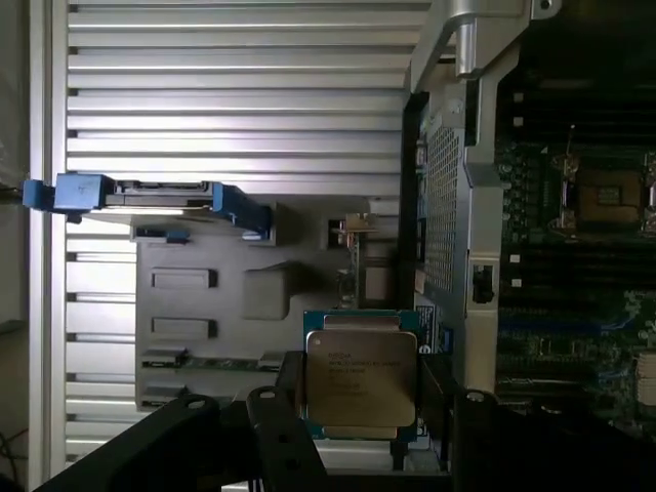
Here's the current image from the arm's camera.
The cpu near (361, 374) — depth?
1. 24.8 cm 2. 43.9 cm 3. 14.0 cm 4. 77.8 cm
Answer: 3
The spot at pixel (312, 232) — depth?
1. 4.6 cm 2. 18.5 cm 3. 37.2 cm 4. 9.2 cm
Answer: 3
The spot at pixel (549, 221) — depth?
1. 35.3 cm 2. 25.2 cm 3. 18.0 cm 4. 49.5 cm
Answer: 1
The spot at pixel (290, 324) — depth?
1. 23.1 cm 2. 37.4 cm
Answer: 2
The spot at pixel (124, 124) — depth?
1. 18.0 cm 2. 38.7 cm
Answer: 2
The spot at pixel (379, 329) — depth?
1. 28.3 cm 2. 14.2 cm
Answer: 2
